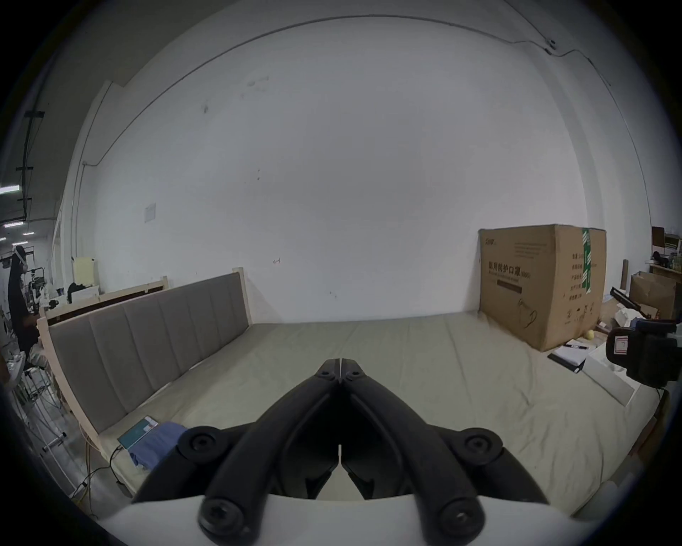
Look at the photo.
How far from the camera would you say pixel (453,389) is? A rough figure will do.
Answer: 48 cm
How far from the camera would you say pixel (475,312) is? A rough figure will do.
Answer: 102 cm
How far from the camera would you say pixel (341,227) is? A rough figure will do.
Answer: 112 cm
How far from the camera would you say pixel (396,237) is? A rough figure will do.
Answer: 109 cm
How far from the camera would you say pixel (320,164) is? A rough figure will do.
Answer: 107 cm
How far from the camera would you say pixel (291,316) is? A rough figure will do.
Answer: 123 cm
